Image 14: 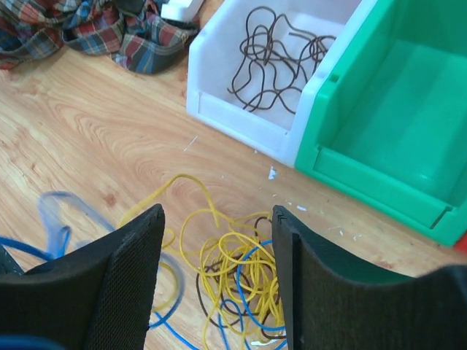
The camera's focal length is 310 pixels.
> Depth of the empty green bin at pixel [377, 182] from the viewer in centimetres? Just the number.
22.1
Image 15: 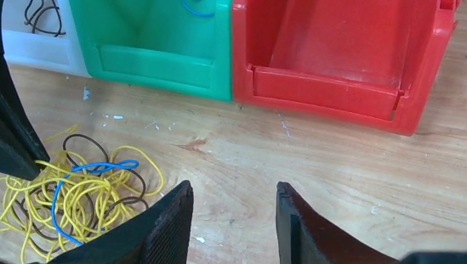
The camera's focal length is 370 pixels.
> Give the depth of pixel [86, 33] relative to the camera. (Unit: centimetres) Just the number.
27.2
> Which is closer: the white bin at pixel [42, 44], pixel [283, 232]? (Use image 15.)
pixel [283, 232]
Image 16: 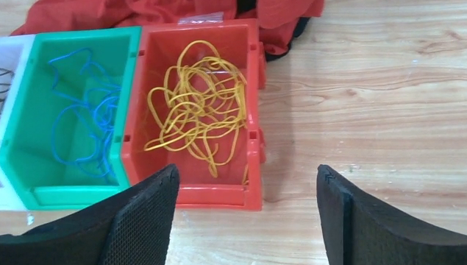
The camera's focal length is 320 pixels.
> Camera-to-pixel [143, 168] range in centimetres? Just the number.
30.5
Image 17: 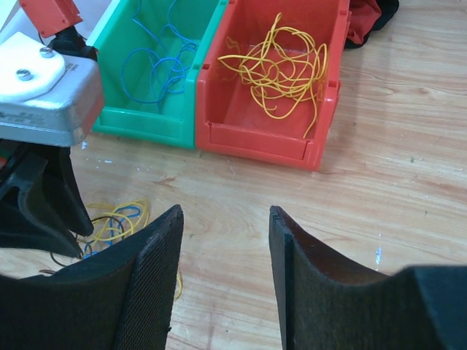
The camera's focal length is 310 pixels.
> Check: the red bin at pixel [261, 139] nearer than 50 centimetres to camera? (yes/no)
Yes.
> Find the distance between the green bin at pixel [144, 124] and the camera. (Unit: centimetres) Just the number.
31.5
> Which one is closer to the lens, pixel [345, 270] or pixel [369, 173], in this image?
pixel [345, 270]
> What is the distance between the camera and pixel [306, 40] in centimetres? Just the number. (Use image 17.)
35.2
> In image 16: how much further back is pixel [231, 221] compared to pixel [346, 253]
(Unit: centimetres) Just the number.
22.8
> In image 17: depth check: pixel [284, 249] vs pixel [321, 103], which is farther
pixel [321, 103]
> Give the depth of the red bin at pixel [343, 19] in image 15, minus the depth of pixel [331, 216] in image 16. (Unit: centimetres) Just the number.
17.0
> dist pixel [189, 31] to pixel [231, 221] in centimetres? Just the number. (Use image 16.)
19.6
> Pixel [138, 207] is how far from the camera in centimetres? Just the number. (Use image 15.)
27.9
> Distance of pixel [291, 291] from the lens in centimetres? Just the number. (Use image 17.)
9.1
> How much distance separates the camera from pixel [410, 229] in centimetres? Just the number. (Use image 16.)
7.1
